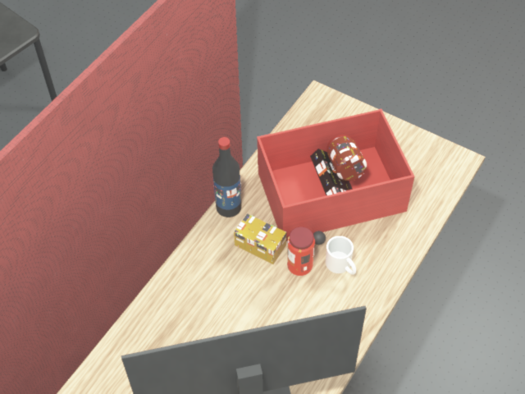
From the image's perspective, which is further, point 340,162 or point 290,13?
point 290,13

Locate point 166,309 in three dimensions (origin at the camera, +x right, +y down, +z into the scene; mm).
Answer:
(-259, 304, 2293)

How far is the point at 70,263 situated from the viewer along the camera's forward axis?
8.419 feet

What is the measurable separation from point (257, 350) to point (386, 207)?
2.467 ft

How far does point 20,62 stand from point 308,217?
214.9 cm

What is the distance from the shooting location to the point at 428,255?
10.862 ft

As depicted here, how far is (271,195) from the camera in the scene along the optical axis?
242.4 centimetres

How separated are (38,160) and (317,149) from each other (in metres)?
0.810

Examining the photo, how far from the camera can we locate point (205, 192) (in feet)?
10.587

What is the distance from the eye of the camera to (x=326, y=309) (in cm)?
228.7

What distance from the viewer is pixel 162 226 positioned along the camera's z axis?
3.018 metres

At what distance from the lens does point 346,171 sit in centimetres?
241.4

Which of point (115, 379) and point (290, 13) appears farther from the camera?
point (290, 13)

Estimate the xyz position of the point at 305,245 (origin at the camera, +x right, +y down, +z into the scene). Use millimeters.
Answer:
(114, 127, 2232)

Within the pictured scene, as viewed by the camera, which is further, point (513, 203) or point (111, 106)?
point (513, 203)

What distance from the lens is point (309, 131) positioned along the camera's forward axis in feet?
8.082

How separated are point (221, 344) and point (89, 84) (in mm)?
840
